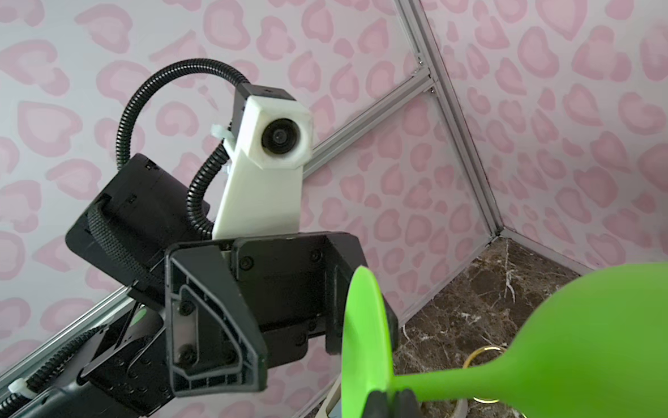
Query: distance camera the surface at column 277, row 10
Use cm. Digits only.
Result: 63.8
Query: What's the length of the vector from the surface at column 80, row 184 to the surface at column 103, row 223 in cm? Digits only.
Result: 44.1
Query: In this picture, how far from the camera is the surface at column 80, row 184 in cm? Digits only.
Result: 63.1
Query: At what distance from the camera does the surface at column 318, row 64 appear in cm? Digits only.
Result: 68.1
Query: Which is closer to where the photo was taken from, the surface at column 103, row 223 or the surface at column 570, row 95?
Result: surface at column 103, row 223
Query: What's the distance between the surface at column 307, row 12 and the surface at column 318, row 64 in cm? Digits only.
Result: 8.0
